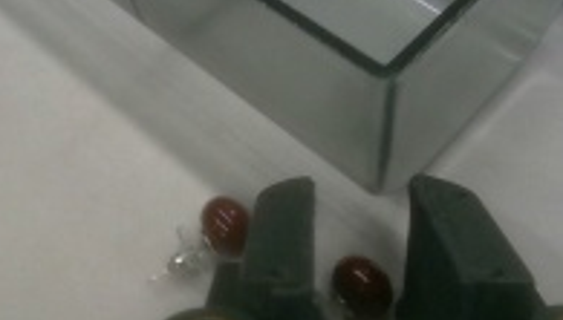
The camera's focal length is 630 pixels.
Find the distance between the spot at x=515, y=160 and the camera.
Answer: ~12.1 cm
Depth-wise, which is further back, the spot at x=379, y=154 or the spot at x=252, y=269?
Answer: the spot at x=379, y=154
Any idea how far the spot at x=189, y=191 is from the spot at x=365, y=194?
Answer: ~3.4 cm
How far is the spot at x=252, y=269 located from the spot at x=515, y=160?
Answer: ~7.0 cm
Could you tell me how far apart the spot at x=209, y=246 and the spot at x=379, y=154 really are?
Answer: ~4.0 cm
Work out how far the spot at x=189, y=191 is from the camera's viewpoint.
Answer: ~12.4 cm
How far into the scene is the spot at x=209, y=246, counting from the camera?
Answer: ~11.7 cm
